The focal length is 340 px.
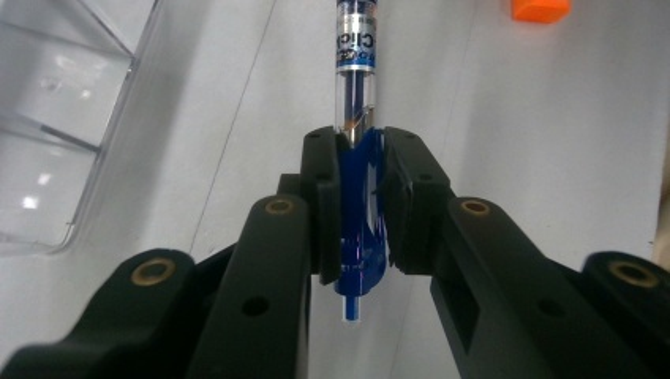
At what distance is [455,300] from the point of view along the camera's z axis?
7.5 cm

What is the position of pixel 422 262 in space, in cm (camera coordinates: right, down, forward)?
(2.2, 1.8, 8.6)

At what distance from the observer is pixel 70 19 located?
14.5 centimetres

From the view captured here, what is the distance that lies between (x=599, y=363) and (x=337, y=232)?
0.052 m

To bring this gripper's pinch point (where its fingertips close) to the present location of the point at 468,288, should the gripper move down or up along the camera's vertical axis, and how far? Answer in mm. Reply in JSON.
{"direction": "down", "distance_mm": 25}

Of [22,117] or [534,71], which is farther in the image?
[534,71]

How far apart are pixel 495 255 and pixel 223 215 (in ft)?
0.357

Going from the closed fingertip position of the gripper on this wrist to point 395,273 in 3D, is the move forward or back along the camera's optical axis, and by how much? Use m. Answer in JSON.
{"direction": "forward", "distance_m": 0.037}

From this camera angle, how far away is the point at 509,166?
15.7cm

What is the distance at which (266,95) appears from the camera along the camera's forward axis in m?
0.149

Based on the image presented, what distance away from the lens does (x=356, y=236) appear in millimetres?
98

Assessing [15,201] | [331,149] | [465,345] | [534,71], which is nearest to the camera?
[465,345]

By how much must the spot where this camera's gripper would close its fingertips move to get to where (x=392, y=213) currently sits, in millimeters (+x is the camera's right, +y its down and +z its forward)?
(10, 11, -18)

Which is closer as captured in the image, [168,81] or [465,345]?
[465,345]

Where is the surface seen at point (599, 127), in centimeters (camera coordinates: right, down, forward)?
(12.8, -3.0, 16.4)

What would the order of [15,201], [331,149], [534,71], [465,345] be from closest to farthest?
[465,345] → [331,149] → [15,201] → [534,71]

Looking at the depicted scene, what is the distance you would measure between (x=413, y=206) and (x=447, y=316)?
26mm

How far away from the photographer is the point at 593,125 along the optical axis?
164mm

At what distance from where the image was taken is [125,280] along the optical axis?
0.192ft

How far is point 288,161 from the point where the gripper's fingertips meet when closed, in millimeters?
47

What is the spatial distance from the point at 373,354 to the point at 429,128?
3.93 inches

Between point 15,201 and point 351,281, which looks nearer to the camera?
point 351,281

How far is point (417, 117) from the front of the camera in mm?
155

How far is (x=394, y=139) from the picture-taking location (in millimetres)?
97

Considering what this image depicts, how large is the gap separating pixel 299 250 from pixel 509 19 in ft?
0.549

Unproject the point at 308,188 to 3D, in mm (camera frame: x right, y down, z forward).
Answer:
(-6, 0, 81)

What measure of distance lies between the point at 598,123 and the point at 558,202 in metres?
0.046
